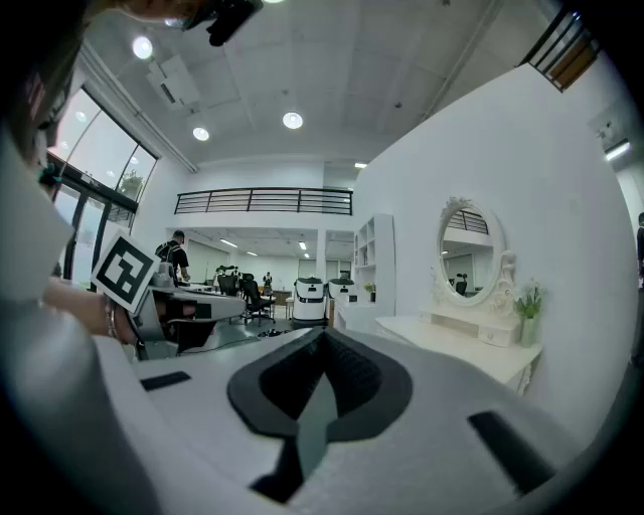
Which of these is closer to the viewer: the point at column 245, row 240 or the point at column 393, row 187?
point at column 393, row 187
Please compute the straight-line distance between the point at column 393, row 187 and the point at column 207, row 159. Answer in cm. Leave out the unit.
639
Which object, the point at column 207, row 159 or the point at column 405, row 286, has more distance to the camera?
point at column 207, row 159
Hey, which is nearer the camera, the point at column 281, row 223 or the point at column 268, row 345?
point at column 268, row 345
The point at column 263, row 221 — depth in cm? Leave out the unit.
412
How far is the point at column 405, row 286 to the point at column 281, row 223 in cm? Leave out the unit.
355
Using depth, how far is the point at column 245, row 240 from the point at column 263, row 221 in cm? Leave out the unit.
173
